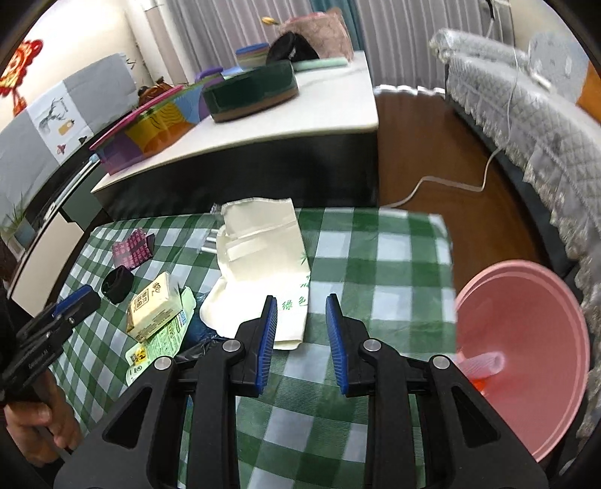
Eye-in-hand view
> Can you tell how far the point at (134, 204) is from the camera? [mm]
348 mm
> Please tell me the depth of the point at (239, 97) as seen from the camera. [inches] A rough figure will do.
10 in
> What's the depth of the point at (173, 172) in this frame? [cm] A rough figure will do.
27 cm
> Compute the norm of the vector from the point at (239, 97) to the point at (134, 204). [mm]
278 mm
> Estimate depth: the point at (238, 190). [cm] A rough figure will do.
27 cm
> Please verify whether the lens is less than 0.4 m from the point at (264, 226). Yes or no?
yes
